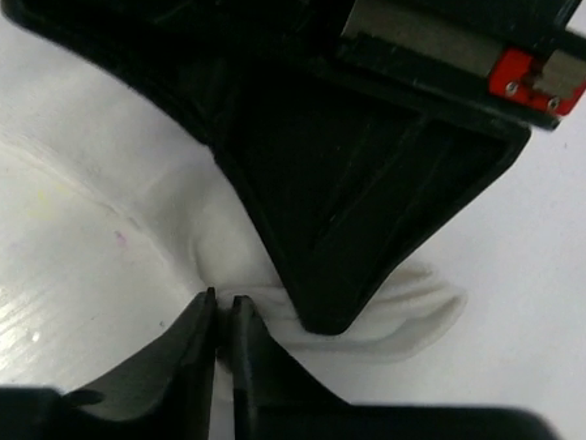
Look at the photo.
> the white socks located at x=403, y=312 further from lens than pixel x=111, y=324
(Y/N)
Y
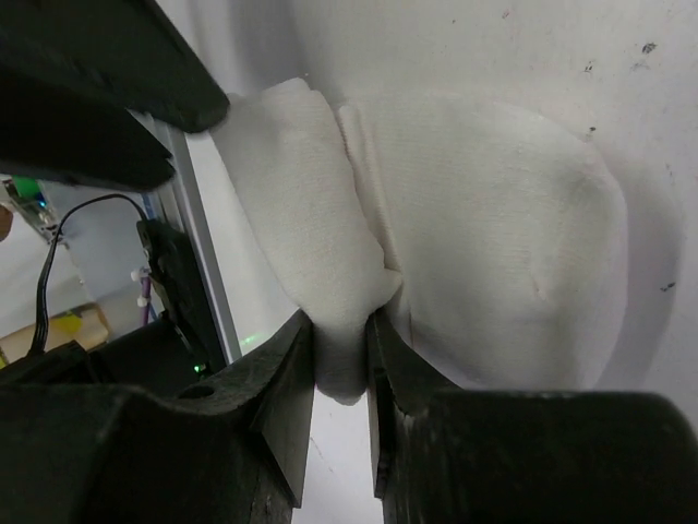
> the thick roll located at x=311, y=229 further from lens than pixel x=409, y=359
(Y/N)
Y
